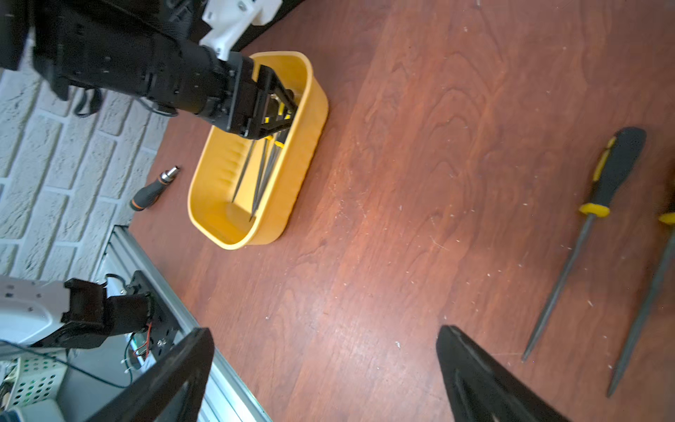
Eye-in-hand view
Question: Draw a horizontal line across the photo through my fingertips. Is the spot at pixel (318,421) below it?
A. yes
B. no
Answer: A

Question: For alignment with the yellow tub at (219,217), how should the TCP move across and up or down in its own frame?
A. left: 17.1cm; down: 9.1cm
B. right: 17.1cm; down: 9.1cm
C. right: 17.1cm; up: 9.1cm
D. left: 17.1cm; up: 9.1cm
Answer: A

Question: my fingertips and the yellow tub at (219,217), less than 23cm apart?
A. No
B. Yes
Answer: A

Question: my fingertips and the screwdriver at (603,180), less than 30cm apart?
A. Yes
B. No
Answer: A

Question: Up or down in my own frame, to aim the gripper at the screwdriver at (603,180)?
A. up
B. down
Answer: A

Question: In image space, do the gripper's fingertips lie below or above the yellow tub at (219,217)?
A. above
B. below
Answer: B

